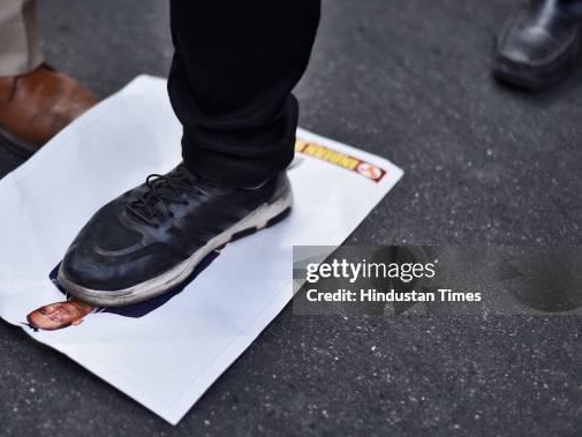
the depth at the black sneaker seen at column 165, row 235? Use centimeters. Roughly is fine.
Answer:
roughly 132 centimeters
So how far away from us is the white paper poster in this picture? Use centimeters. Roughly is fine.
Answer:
roughly 131 centimeters
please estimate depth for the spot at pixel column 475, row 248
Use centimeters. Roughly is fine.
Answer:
roughly 142 centimeters
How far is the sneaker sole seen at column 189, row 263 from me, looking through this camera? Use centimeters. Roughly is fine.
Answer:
roughly 134 centimeters
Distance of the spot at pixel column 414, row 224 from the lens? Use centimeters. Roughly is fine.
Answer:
roughly 145 centimeters
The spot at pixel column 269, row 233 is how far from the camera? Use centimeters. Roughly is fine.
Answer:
roughly 141 centimeters
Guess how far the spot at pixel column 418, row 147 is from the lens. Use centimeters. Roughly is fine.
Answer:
roughly 157 centimeters
